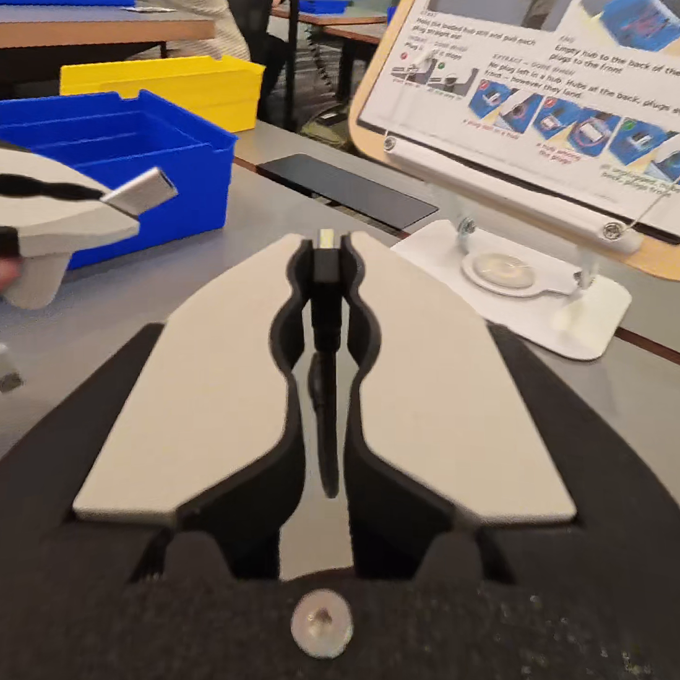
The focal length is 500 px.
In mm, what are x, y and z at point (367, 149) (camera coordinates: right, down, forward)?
(25, -181, 447)

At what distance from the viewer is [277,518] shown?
80 millimetres

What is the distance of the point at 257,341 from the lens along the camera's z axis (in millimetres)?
91

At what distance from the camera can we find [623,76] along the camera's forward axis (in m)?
0.335

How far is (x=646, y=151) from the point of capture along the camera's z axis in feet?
1.080

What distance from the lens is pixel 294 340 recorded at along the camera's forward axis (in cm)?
10.1

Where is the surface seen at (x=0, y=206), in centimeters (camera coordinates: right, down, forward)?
(-14.8, -5.9, 20.7)

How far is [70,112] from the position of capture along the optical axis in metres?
0.538

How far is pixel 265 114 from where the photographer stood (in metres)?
1.712

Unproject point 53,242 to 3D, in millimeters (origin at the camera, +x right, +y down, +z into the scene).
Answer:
(-130, -45, 217)

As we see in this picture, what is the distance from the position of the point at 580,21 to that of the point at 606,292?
0.265m

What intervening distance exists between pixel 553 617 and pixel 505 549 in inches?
0.39

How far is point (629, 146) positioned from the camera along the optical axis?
334 millimetres

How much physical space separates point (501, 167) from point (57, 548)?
390mm

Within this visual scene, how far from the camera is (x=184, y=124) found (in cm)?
53.8
